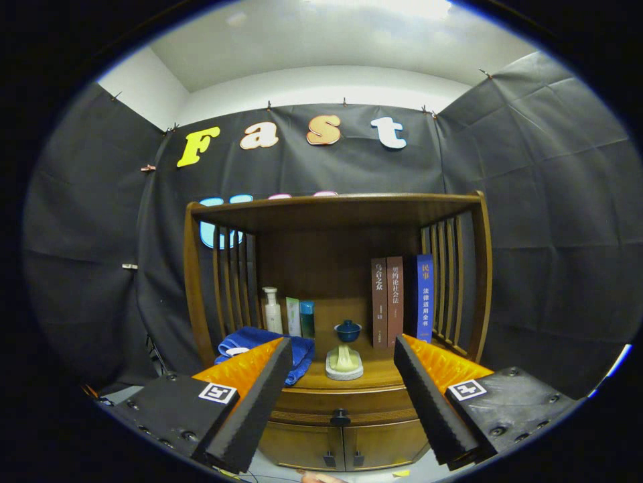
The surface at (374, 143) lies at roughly 115cm from the camera.
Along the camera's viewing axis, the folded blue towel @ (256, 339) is 43cm out.
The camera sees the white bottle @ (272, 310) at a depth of 55cm.
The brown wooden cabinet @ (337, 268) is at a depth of 67cm.
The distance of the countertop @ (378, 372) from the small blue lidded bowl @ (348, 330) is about 18cm.
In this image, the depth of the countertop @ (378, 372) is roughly 35cm.
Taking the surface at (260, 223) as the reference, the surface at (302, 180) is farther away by 60cm.
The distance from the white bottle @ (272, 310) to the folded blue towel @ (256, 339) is 13cm.
